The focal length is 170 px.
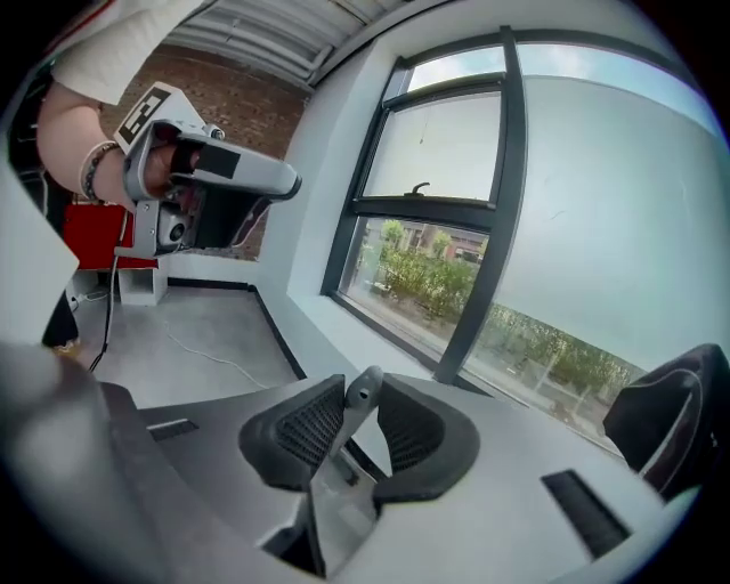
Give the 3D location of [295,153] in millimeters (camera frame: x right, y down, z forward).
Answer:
(-605, -1246, 1309)

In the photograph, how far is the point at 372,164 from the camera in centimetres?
102.7

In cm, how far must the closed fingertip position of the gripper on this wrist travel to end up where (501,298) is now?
69.1

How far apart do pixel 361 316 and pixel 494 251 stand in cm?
71.2

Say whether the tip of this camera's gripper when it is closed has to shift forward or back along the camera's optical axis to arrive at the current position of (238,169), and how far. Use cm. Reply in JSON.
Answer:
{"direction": "back", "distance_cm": 2.4}

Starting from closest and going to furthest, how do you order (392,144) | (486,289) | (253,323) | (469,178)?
(486,289)
(469,178)
(392,144)
(253,323)

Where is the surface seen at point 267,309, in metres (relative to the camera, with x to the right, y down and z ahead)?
(-0.819, 0.201, 1.393)

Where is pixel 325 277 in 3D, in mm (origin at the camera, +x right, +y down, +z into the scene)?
(-249, -64, 1198)

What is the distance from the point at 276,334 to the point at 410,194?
125.7cm

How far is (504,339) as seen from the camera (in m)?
0.522

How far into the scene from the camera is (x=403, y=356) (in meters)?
0.706

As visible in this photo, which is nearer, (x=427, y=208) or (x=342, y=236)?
(x=427, y=208)

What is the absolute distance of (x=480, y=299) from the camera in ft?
1.696

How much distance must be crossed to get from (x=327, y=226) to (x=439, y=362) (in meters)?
1.007

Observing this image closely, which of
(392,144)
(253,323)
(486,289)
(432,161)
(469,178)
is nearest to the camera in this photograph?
(486,289)

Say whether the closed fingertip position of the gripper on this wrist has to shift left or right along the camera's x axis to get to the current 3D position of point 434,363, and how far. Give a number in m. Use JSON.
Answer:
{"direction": "right", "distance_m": 0.309}

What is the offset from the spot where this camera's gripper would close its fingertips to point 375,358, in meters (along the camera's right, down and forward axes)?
(0.067, 0.234, 0.546)

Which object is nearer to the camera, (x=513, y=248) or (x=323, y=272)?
(x=513, y=248)

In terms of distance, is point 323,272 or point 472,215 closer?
point 472,215

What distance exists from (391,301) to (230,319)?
4.088 feet

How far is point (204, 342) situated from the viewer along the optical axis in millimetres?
835

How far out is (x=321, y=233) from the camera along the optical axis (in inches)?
42.72

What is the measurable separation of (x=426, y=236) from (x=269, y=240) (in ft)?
4.678

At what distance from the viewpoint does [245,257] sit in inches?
67.86

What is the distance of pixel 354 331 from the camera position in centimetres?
83.0

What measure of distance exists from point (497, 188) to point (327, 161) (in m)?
0.929

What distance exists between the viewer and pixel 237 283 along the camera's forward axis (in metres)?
1.705
